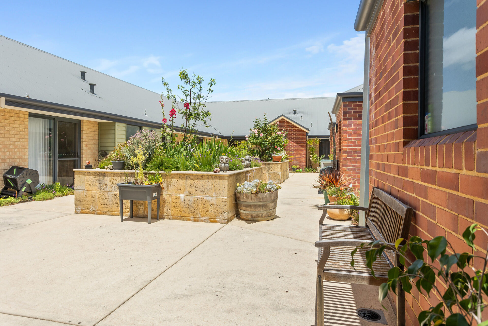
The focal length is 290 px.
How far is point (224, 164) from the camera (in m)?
6.387
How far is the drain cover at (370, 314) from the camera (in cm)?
261.5
